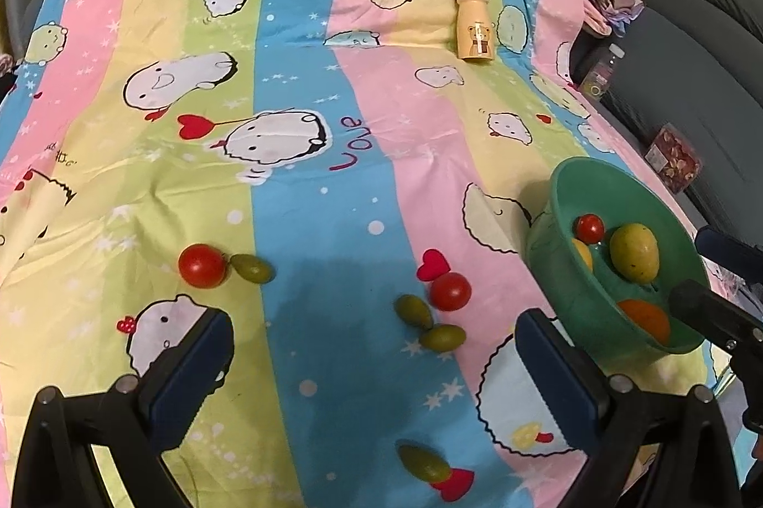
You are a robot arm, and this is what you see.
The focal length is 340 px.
- which of the cherry tomato at x=587, y=229 and the beige bottle at x=473, y=16 does the camera see from farther away
= beige bottle
- What's the camera depth reading for the dark green fruit at x=411, y=308? I need it in centimetres. Number only.
= 22.0
- How much jaw opening does the red tomato at x=449, y=291 require? I need it in centimetres. Number only.
= 2.9
- What's the z-distance of the red tomato at x=449, y=291 from the camera? I need it in centimetres. Number only.
= 22.7
